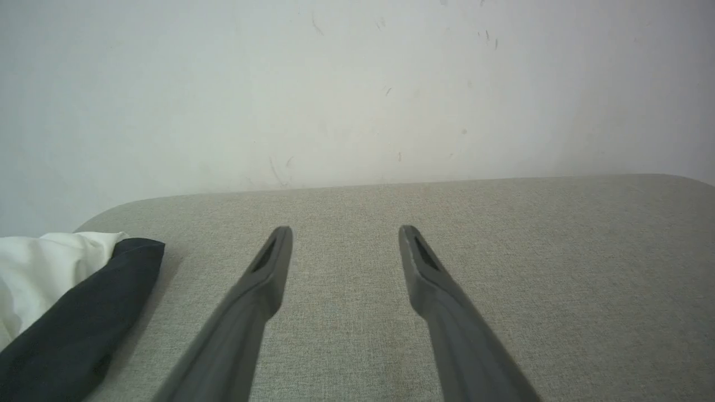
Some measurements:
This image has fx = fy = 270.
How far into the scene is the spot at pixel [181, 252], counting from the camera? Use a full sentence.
The distance from the camera to the spot at pixel [181, 252] is 32.2 centimetres.
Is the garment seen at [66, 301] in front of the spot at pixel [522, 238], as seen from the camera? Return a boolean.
True
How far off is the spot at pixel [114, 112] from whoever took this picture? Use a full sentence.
Looking through the camera, the spot at pixel [114, 112] is about 50.4 centimetres away.
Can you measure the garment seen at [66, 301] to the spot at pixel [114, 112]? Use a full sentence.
A straight line from the garment seen at [66, 301] to the spot at pixel [114, 112] would be 44.5 centimetres long.
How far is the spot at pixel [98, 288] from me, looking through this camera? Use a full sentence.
The spot at pixel [98, 288] lies at roughly 22.5 centimetres from the camera.
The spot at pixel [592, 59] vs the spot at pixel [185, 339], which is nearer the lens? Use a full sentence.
Of the two, the spot at pixel [592, 59] and the spot at pixel [185, 339], the one nearest the camera is the spot at pixel [185, 339].
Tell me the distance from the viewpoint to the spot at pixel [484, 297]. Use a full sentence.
Measured from the camera, the spot at pixel [484, 297] is 24.6 centimetres away.
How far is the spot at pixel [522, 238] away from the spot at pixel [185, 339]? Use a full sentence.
The vector from the spot at pixel [522, 238] to the spot at pixel [185, 339] has a length of 35.1 centimetres.
